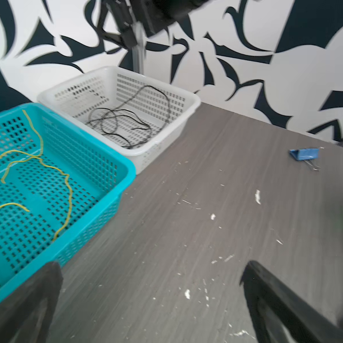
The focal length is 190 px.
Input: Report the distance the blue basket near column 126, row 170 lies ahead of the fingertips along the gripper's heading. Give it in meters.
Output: 0.222 m along the approach axis.
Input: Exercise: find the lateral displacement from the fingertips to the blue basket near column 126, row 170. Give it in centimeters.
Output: That's 3.6 cm left.
